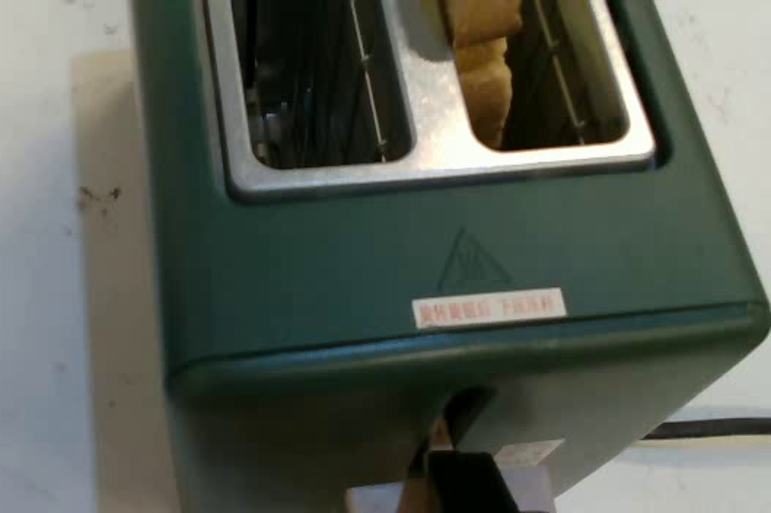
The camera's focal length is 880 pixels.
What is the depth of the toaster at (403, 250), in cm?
18.8
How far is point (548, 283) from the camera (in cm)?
18.0
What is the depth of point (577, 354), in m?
0.18
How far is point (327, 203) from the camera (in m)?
0.18
